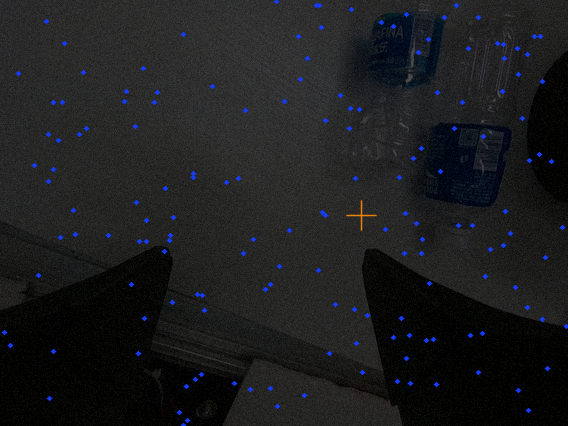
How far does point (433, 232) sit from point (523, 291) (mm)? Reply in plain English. From point (523, 291) to point (433, 232) it is 155 millimetres.
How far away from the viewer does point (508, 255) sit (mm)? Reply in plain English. The camera is separated from point (508, 255) by 394 millimetres.
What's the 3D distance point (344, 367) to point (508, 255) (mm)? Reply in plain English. Between point (344, 367) and point (508, 255), the distance is 226 millimetres.
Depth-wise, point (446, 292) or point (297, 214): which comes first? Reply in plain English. When point (446, 292) and point (297, 214) are compared by distance to the camera, the closer is point (446, 292).
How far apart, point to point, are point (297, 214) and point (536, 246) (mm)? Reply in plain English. The Euclidean distance from point (297, 214) to point (536, 246) measures 296 millimetres.
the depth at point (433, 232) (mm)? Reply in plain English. From where the picture was taken, point (433, 232) is about 363 millimetres away.
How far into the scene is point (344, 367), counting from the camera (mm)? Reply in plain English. Measured from the camera, point (344, 367) is 371 millimetres away.
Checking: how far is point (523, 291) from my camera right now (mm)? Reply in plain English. Point (523, 291) is at a depth of 409 millimetres.
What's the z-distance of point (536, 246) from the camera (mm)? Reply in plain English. In camera coordinates, point (536, 246) has a depth of 401 millimetres.
